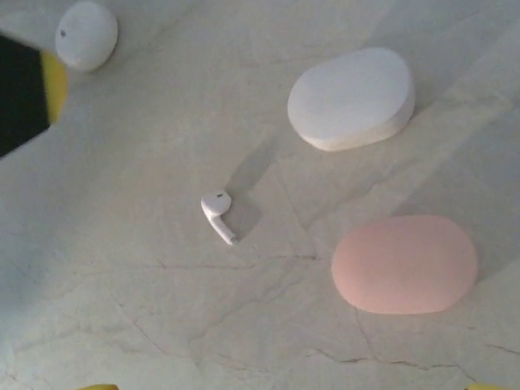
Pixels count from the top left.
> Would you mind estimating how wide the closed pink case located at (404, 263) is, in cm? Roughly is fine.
Roughly 4 cm.
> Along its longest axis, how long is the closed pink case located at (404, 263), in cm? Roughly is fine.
It's about 6 cm long.
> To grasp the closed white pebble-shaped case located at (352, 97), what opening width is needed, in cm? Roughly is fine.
About 6 cm.
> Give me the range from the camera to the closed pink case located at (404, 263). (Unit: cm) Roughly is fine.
Its depth is about 18 cm.
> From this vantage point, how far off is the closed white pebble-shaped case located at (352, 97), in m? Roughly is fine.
The closed white pebble-shaped case located at (352, 97) sits about 0.20 m away.
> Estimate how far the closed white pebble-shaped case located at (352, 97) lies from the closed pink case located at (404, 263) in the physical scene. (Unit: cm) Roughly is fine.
8 cm
